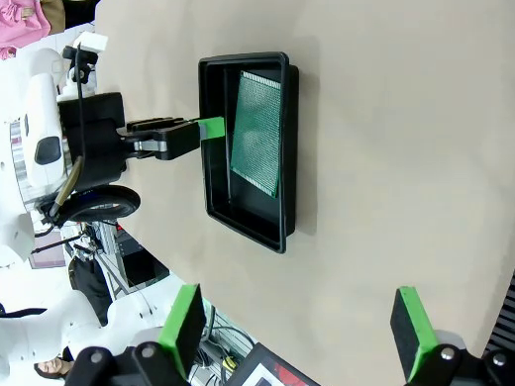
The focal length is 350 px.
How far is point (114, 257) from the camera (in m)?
2.198
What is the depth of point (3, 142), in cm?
21.8
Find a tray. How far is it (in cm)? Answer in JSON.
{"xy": [292, 146], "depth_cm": 32.4}
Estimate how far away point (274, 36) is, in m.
0.318
